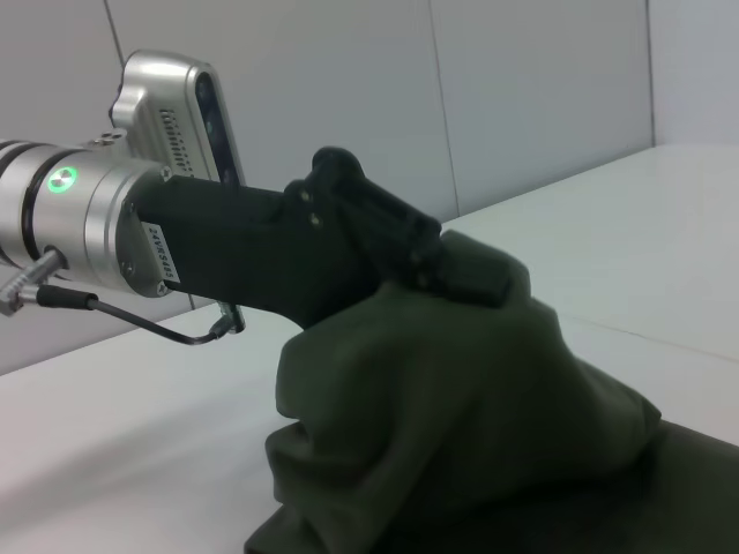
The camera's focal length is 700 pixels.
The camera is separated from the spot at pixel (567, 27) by 997 mm.
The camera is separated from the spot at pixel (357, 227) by 295 mm.
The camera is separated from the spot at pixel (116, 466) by 480 mm.
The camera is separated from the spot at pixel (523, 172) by 1013 mm.
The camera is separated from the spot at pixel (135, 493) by 442 mm.
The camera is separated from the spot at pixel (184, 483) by 443 mm.
